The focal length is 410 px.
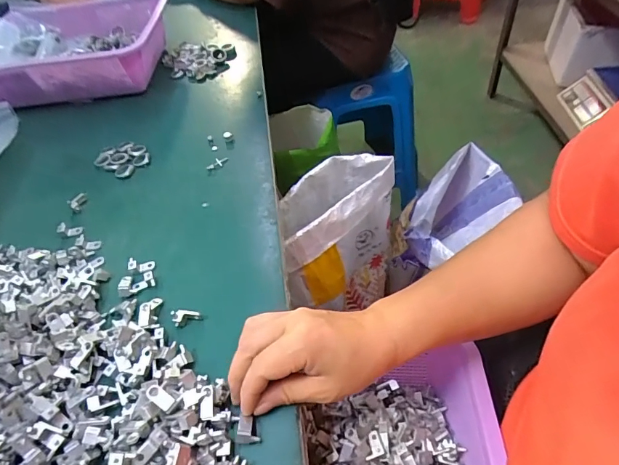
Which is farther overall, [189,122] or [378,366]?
[189,122]

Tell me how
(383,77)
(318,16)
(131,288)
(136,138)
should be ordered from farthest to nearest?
(383,77) → (318,16) → (136,138) → (131,288)

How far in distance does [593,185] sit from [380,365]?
0.600 feet

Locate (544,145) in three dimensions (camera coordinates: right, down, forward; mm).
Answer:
(829, -306, 1437)

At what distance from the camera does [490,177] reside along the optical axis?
732 mm

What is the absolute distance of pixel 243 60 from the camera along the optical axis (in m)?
0.651

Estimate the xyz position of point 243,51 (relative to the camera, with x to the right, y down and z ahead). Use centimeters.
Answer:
(-11.0, -30.1, 67.5)

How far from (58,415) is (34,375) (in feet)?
0.133

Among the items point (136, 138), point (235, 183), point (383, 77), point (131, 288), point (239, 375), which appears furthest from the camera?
point (383, 77)

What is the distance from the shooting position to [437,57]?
1.452 m

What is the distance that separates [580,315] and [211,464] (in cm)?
25.0

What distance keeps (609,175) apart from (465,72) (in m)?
1.440

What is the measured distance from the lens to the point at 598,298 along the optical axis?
0.215 metres

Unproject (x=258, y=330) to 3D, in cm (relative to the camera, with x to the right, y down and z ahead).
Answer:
(-3.8, 7.3, 30.4)

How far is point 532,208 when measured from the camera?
0.339 meters

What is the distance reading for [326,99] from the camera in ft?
3.398

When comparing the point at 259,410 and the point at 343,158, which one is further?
the point at 343,158

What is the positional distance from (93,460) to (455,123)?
158.1 centimetres

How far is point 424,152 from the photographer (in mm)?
1593

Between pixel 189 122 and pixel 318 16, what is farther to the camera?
pixel 318 16

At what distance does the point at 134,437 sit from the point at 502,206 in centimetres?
61.1

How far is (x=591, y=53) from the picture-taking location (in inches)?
44.91

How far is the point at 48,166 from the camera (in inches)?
21.54
